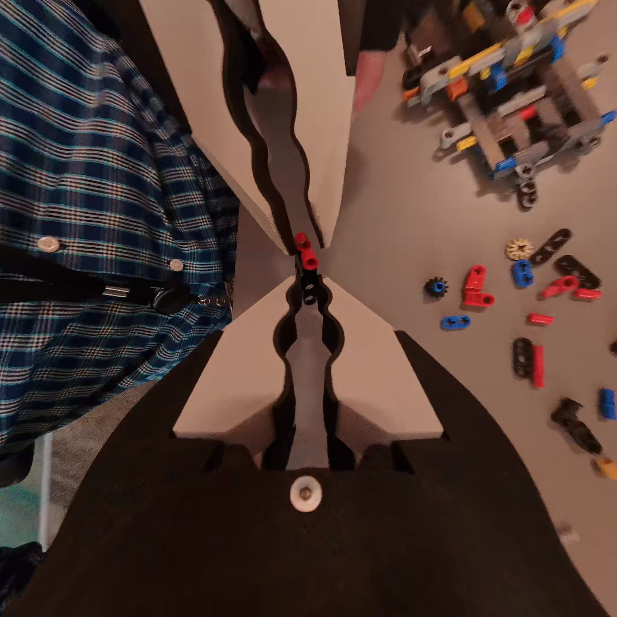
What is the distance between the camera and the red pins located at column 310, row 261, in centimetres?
The camera is 13.7 cm from the red pins located at column 310, row 261.

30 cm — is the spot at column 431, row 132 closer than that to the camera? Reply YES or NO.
YES

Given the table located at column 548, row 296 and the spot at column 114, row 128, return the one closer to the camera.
The nearer one is the table located at column 548, row 296.

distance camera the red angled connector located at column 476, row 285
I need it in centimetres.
16.2 cm.

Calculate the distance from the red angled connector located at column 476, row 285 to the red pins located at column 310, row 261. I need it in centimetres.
It comes to 10.2 cm.

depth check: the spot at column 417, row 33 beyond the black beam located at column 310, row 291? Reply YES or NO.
YES

